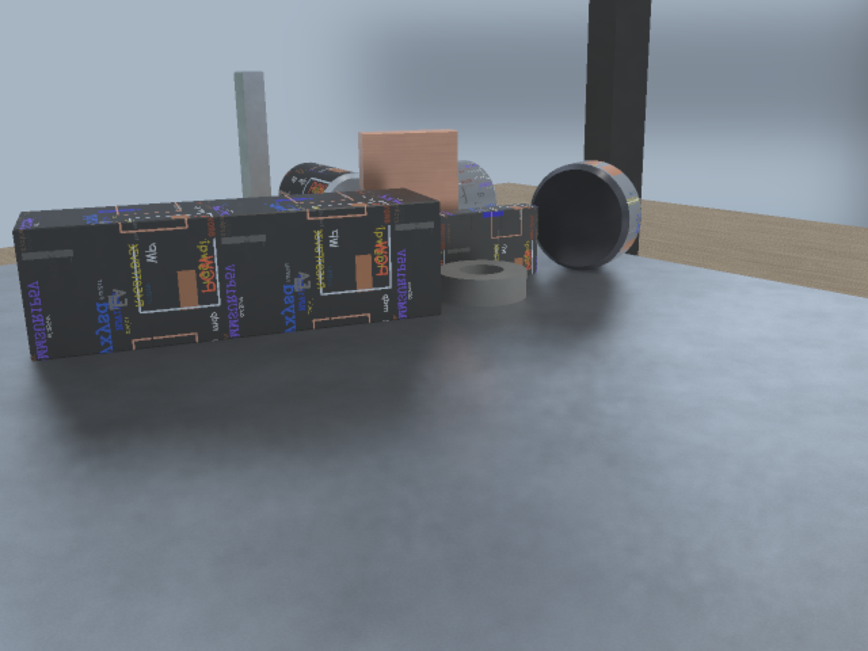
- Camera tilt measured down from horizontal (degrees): 16
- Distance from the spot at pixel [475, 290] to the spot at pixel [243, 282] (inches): 6.3
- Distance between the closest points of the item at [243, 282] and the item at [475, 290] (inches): 0.5
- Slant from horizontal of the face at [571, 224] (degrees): 90
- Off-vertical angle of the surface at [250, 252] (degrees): 0
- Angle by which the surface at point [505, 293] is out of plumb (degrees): 0
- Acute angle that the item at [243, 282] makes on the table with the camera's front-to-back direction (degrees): 70
